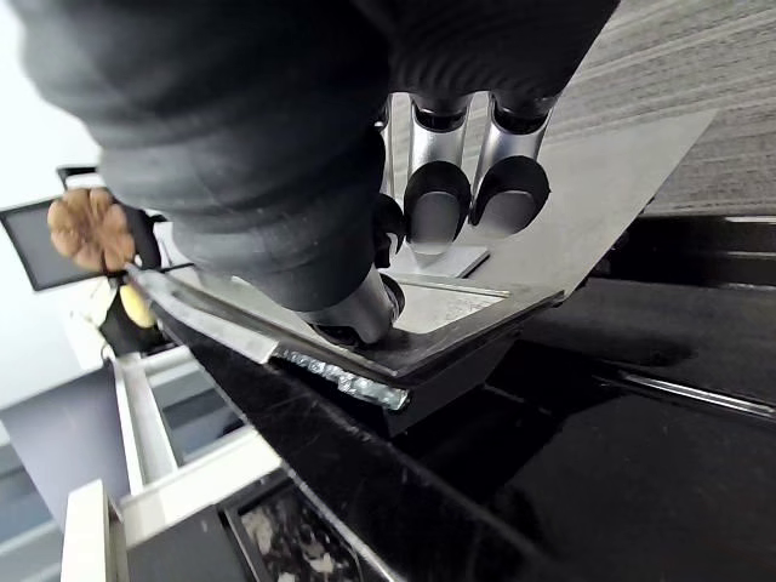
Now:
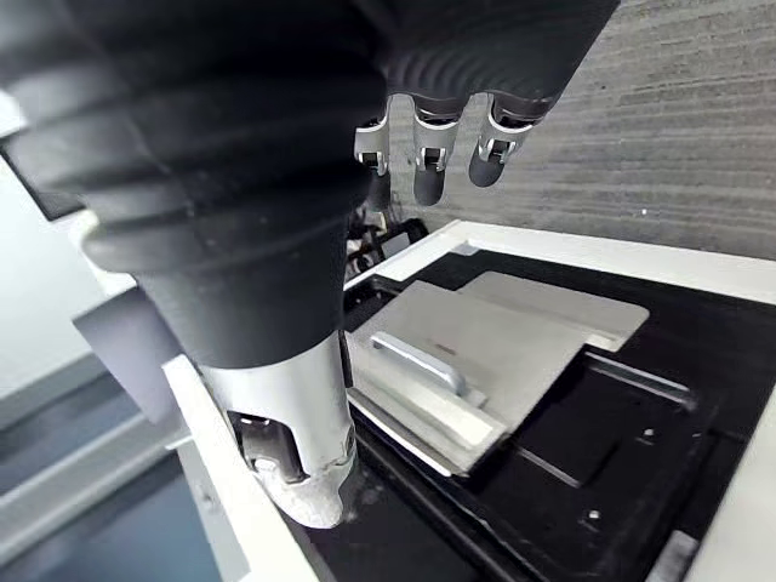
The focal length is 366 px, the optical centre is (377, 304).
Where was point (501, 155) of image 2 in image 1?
moved
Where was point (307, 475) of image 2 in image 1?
moved
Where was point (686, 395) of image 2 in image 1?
out of view
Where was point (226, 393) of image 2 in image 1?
on the gripper
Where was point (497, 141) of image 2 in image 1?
moved
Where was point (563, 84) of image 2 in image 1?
on the gripper
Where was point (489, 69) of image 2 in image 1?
on the gripper
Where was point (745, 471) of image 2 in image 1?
out of view
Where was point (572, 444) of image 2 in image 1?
out of view
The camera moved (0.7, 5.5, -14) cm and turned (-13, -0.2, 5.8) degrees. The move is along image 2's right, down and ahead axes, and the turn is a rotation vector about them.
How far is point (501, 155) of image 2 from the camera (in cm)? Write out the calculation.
Same point in image 1: it moved, so can't triangulate
Depth by eye ≈ 16.6 cm
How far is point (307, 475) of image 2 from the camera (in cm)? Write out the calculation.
Same point in image 1: it moved, so can't triangulate
Depth by eye ≈ 8.2 cm
